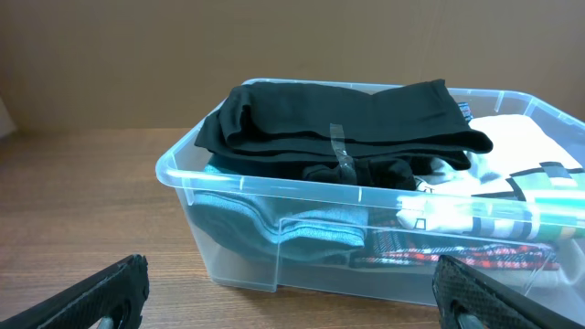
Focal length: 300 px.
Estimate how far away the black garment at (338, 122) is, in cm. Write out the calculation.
Real span ≈ 23.8 cm
Endpoints: (205, 121), (466, 124)
Span in pixels = √((466 - 205)² + (124 - 121)²) = 261 px
Depth = focal length · real span / span in pixels = 300 · 23.8 / 261 = 27.4 cm
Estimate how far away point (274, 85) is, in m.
0.325
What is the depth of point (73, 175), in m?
0.451
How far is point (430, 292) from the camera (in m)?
0.257
